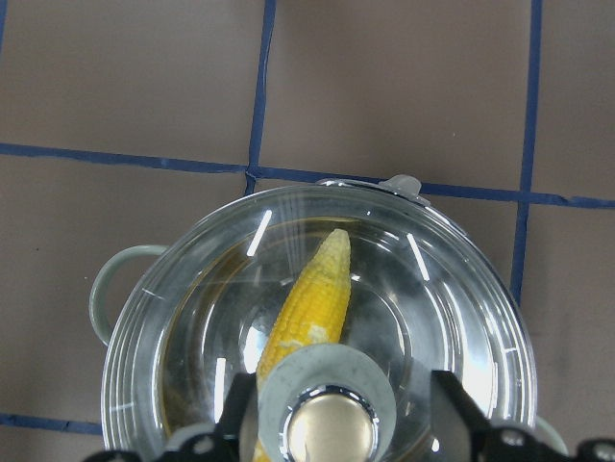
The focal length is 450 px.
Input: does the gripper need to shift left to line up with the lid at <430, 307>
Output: No.
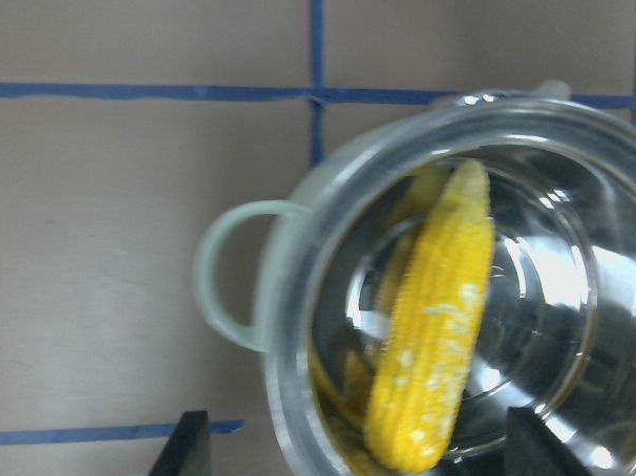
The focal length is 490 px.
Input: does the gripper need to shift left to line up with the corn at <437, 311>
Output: No.
